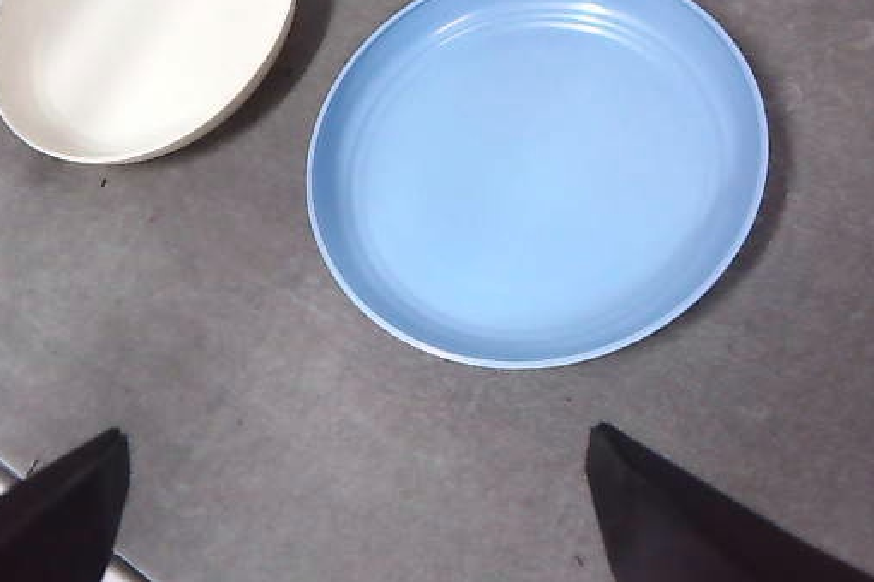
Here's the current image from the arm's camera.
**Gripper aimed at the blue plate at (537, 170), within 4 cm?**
No

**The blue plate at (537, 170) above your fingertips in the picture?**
Yes

